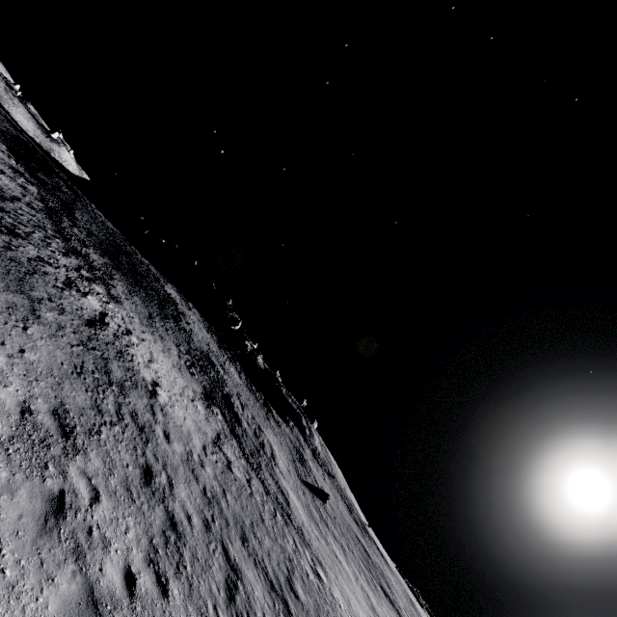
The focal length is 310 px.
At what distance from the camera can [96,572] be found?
17.5 ft

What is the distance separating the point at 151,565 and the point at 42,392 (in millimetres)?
4872

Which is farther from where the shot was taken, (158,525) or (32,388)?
(158,525)

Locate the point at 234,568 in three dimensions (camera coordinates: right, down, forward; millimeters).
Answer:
(-2398, 8448, 10031)

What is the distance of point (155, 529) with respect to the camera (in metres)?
7.77

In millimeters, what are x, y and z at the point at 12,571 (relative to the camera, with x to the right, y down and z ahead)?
(-3979, 3526, 4141)

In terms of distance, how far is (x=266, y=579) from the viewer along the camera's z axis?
11.6 metres

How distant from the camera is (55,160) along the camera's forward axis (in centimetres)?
6347

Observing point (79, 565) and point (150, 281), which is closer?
point (79, 565)

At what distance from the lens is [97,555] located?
18.4 feet

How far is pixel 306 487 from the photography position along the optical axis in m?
36.2

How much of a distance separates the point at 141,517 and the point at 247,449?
749 inches

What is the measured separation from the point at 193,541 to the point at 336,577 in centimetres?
1908

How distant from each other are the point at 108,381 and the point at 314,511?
28602 millimetres

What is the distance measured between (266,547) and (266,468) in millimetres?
13314

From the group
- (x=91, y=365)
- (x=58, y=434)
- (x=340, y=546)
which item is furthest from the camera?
(x=340, y=546)

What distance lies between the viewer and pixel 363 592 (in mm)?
27219

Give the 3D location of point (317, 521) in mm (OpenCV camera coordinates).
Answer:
(905, 20995, 30469)

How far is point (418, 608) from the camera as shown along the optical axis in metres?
54.6

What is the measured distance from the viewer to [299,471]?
1519 inches

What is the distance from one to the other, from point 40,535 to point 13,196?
2205cm

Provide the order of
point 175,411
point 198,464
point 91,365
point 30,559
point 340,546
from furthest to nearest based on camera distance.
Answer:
point 340,546 > point 175,411 > point 198,464 > point 91,365 > point 30,559
